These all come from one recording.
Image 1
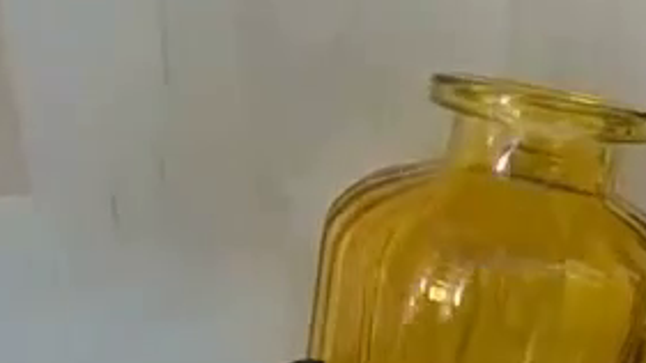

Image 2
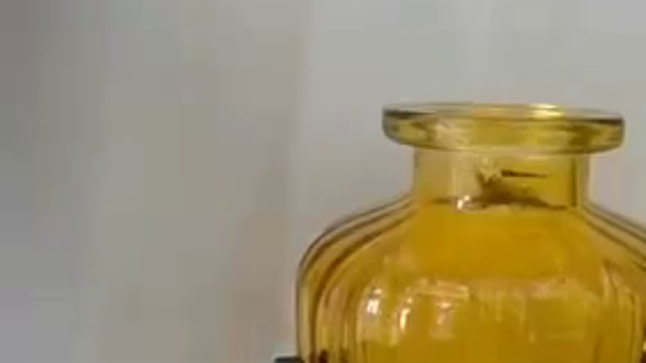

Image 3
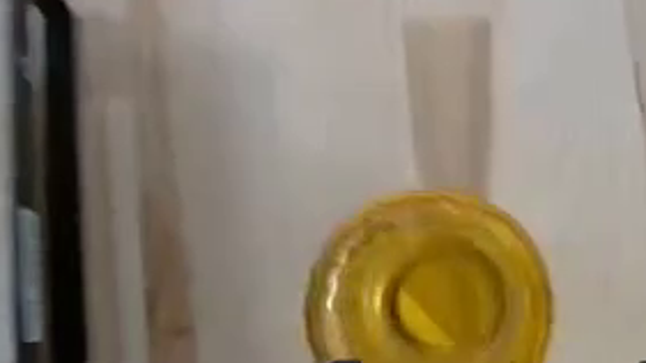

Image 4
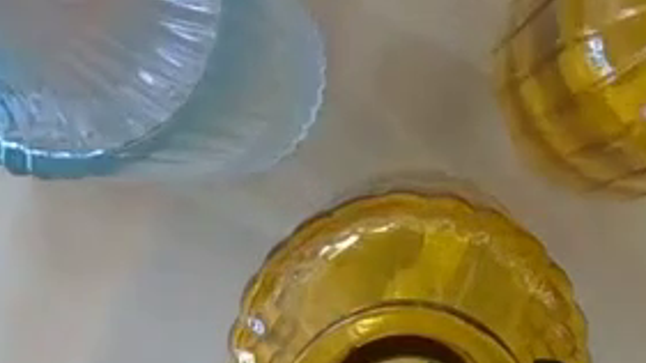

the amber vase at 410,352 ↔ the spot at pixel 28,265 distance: 205 mm
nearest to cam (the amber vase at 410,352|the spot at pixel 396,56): The amber vase at 410,352
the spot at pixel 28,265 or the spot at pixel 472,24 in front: The spot at pixel 472,24
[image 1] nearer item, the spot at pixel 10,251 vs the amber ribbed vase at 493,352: The amber ribbed vase at 493,352
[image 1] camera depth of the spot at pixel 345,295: 105 mm
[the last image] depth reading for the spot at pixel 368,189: 212 mm
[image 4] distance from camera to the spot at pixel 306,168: 215 mm
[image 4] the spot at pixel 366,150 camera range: 212 mm
